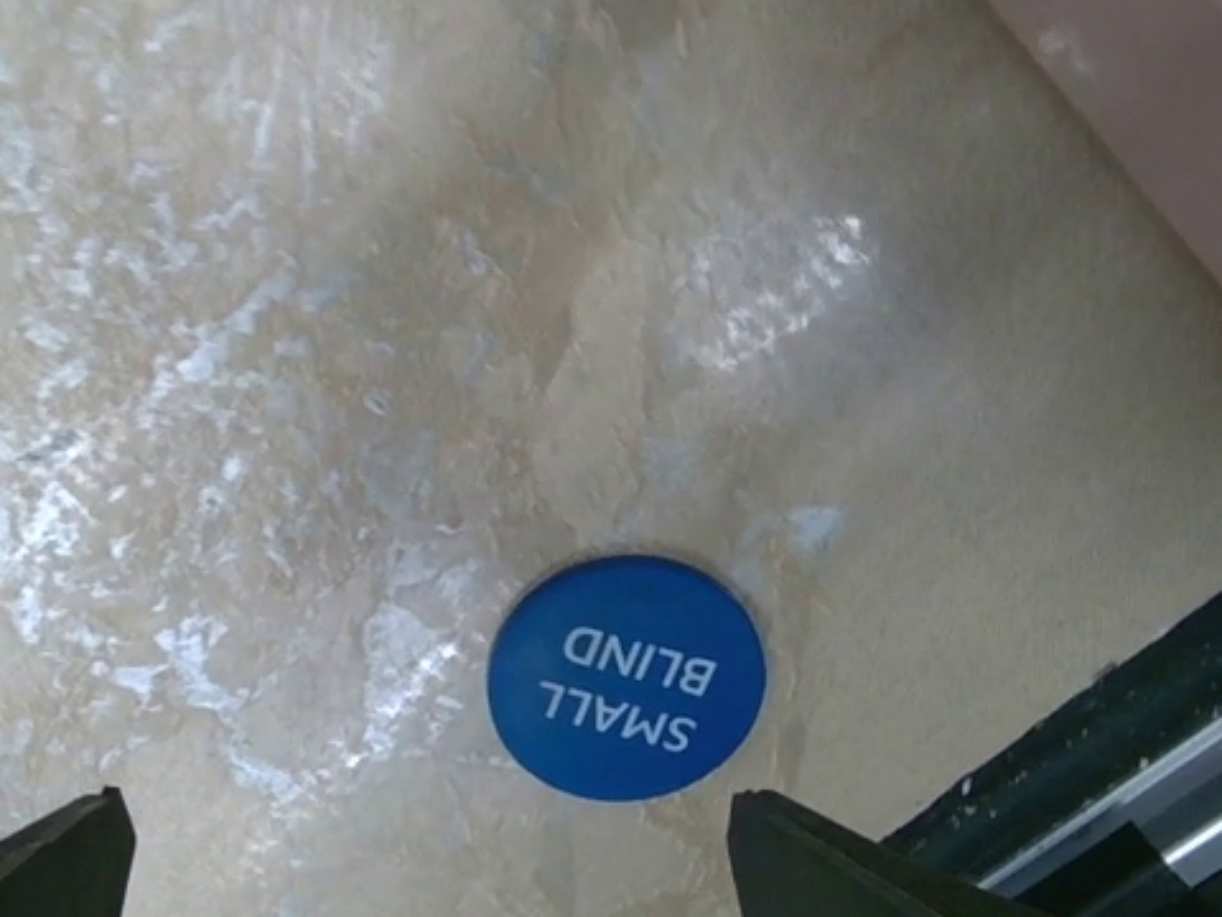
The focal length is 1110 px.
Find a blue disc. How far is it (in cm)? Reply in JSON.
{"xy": [625, 676], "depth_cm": 19.4}
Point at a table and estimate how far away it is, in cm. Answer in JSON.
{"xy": [113, 296], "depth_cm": 17.1}
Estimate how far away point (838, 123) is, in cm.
16.0
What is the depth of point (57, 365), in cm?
17.6
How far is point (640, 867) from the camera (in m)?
0.216
